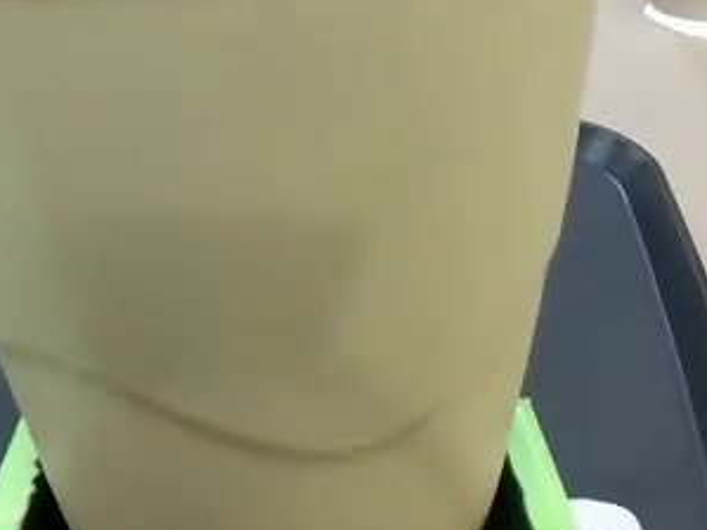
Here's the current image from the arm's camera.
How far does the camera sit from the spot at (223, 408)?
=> 81 mm.
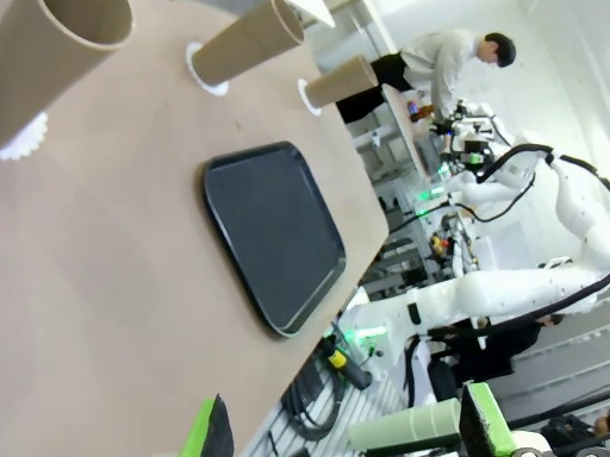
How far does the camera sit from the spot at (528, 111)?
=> 4717 mm.
